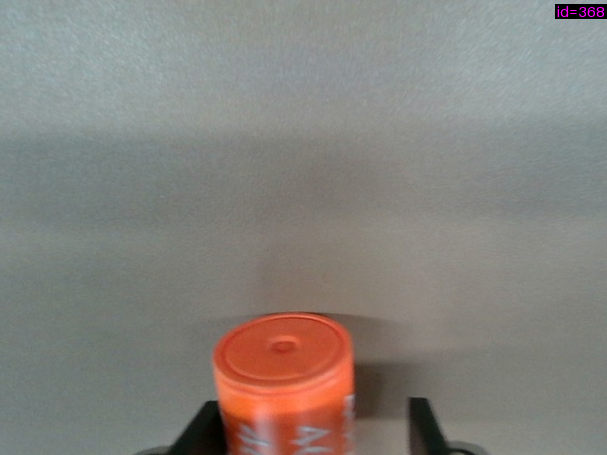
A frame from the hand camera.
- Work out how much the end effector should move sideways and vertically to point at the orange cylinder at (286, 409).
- 0.6 centimeters left; 2.5 centimeters up
